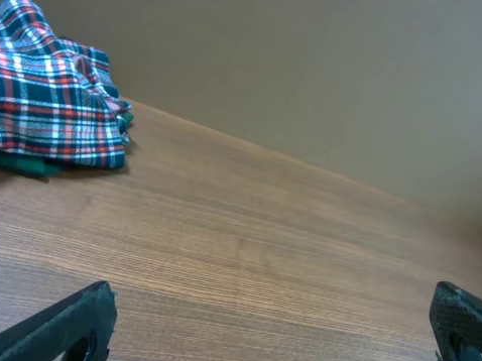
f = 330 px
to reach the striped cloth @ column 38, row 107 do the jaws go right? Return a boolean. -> false
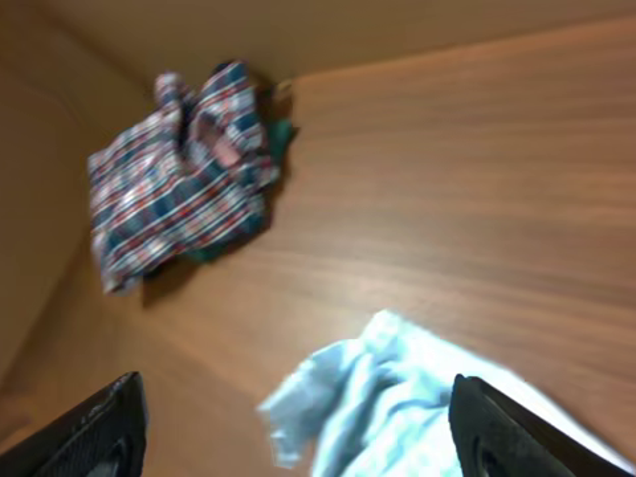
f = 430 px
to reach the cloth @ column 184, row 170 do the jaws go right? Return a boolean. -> false
